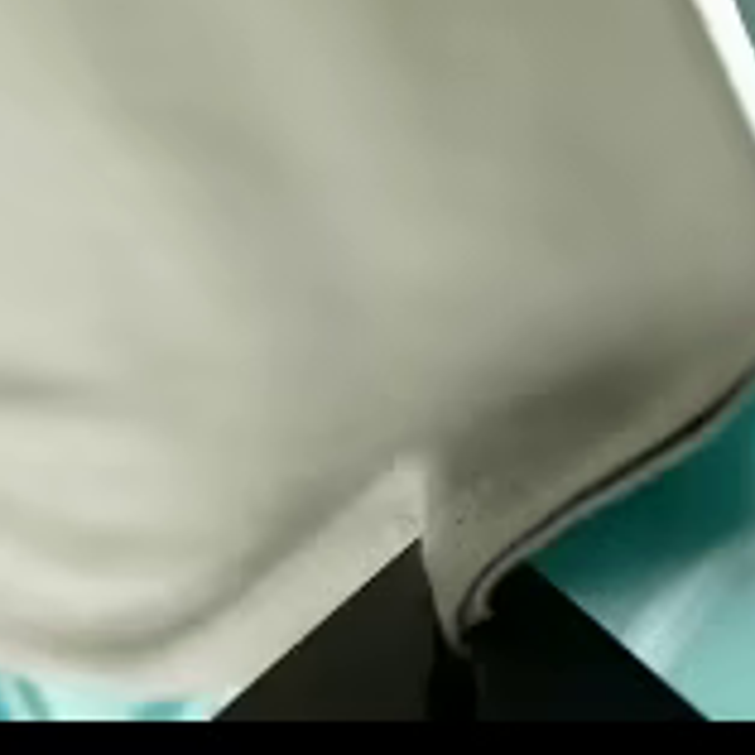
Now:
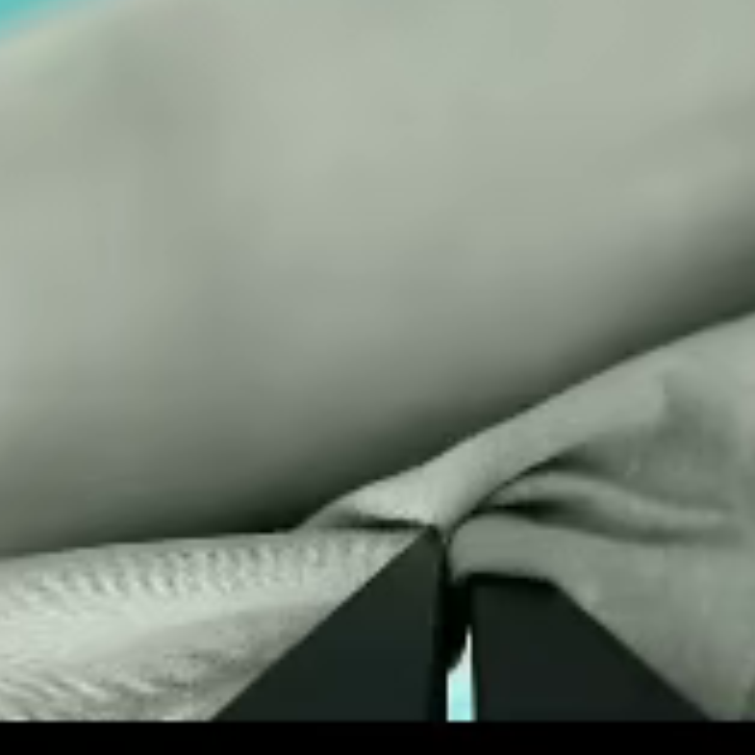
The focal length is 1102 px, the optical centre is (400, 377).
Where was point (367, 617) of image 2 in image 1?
on the gripper
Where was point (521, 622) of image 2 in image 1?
on the gripper
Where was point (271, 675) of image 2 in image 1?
on the gripper
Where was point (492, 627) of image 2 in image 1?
on the gripper
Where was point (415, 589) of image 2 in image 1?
on the gripper
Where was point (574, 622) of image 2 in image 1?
on the gripper
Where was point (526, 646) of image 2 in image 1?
on the gripper
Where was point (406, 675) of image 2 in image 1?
on the gripper
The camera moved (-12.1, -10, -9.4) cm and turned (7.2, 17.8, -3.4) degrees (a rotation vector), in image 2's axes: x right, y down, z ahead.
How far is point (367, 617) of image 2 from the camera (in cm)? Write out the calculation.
Match in image 1: it moves with the camera, so can't triangulate
Depth by eye ~ 13.1 cm
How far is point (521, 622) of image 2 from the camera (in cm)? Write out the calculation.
Match in image 1: it moves with the camera, so can't triangulate
Depth by eye ~ 12.8 cm
